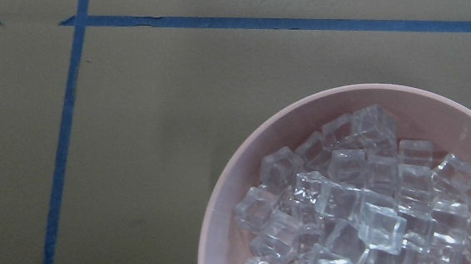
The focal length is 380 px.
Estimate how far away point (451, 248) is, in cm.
24.7
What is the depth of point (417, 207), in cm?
25.4
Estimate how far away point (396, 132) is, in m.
0.27
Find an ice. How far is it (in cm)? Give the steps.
Pixel: (254, 210)
Edges: (243, 228), (265, 189)
Span in the image = sqrt((265 - 243)^2 + (228 - 189)^2) = 45 px
Actual span: about 3.0 cm
Distance = focal length * actual span / span in the image = 380 * 3.0 / 45 = 25.3 cm
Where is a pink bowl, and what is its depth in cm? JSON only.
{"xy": [428, 116], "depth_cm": 24.9}
